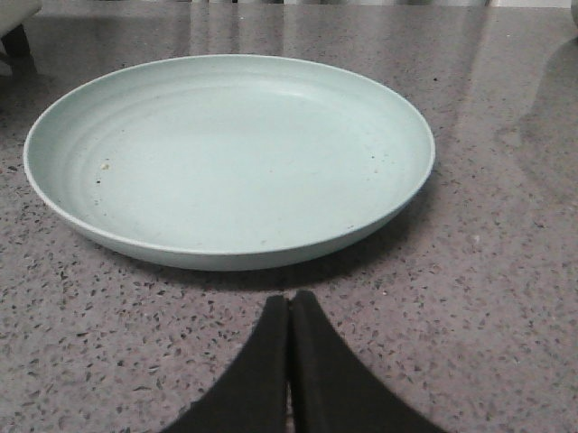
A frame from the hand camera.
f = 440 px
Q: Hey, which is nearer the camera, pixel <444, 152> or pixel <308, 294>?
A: Pixel <308, 294>
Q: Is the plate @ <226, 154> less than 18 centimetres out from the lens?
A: Nope
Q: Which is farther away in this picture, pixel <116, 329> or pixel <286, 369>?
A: Pixel <116, 329>
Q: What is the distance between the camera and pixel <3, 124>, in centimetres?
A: 27.9 centimetres
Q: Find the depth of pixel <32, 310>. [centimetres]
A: 16.7 centimetres
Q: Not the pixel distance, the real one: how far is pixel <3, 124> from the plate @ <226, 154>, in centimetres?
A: 14.7 centimetres
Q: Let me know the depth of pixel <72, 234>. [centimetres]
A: 20.2 centimetres
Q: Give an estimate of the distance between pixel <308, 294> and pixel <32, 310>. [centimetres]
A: 11.6 centimetres
